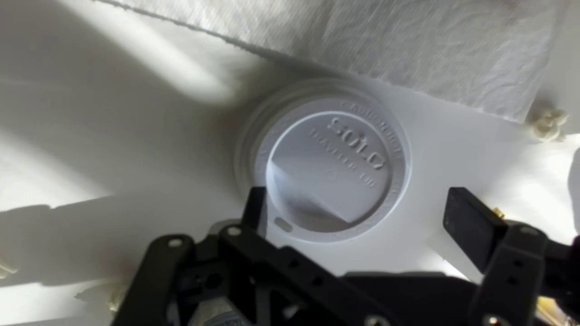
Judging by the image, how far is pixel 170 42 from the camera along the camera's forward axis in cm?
15.9

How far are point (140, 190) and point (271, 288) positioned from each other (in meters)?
0.117

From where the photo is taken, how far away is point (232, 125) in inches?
6.77

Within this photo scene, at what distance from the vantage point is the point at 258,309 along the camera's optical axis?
98 mm

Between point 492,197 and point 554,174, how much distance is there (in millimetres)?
37

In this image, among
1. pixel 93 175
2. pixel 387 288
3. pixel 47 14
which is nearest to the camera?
pixel 387 288

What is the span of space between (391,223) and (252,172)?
8.9 centimetres

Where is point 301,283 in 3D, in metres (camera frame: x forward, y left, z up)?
(0.084, -0.002, -0.030)

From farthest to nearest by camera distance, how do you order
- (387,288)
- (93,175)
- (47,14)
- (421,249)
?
(421,249) > (93,175) > (47,14) > (387,288)

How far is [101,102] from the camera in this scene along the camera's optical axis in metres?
0.165

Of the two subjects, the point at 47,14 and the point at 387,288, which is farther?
the point at 47,14

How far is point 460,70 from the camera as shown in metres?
0.157

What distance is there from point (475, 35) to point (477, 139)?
0.057m

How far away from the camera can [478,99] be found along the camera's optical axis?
15.9cm

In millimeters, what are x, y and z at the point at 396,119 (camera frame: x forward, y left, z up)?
(174, -55, 24)

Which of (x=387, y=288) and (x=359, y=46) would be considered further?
(x=359, y=46)

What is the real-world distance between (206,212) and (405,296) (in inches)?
4.89

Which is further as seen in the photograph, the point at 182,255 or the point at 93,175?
the point at 93,175

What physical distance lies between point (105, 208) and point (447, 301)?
170 millimetres

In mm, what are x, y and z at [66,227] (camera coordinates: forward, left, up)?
(181, 123, -34)

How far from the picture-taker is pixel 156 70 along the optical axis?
6.39 inches

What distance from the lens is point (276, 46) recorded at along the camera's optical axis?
160 mm

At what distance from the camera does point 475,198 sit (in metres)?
0.141
